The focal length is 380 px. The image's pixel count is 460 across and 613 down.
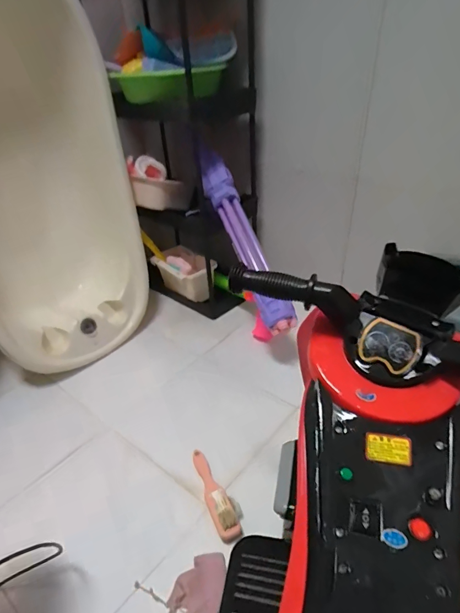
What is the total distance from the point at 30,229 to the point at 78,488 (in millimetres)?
835

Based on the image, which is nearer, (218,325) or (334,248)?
(218,325)

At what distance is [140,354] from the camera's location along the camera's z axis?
0.999 metres

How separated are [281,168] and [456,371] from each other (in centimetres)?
115.1

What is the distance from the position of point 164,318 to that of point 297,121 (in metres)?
0.709

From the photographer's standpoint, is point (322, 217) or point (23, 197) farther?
point (322, 217)

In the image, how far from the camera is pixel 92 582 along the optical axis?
55.6 cm

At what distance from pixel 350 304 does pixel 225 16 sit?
767 mm

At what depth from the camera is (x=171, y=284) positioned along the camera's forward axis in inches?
44.13

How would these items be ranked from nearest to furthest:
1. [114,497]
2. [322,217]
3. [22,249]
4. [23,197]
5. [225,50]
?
[114,497] < [225,50] < [23,197] < [22,249] < [322,217]

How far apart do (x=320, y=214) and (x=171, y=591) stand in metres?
1.306

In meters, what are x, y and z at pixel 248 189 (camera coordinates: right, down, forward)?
(0.050, -0.321, 1.093)

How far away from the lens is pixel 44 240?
123.4 centimetres

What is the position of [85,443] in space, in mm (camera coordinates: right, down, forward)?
(-298, 284, 763)

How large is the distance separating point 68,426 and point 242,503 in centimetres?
41.3

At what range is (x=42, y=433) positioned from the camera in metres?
0.790

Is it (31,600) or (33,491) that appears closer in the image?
(31,600)

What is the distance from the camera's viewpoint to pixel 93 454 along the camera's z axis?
741 mm

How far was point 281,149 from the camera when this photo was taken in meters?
1.296

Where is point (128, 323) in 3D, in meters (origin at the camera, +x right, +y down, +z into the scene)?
(-0.274, 0.050, 1.025)

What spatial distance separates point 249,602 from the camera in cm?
46.3

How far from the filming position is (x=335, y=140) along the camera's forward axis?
126.7cm

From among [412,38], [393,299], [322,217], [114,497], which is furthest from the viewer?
[322,217]
